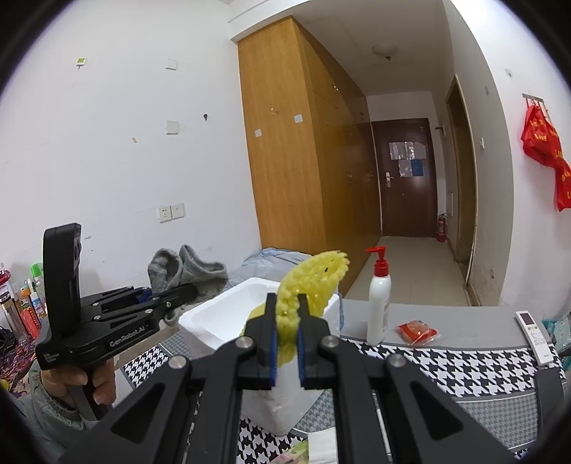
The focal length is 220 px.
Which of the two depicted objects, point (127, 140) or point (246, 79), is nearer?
point (127, 140)

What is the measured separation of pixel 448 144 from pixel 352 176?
1726 mm

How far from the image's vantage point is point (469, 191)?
5.984 feet

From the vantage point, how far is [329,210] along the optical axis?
1.58 metres

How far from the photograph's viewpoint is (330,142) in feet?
5.23

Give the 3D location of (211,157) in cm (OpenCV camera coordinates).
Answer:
(-51.3, -58.9, 136.8)

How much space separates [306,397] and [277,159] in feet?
5.09

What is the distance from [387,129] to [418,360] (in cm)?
384.2

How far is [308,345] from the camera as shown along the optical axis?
0.242 feet

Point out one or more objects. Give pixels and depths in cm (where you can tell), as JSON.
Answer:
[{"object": "yellow foam mesh sleeve", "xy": [314, 278]}, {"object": "pump bottle", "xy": [379, 303], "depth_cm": 36.0}]

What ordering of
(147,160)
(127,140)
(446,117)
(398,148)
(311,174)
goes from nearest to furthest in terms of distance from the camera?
(127,140), (147,160), (311,174), (446,117), (398,148)

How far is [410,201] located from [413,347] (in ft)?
11.76

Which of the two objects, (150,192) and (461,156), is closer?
(150,192)

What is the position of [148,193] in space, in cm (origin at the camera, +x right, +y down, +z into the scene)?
(-76.6, -27.7, 102.3)

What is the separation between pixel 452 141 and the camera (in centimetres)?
191.8

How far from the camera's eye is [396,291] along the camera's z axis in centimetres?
191.5

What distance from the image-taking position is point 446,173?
8.535ft

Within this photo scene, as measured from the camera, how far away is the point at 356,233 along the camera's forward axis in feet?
7.35
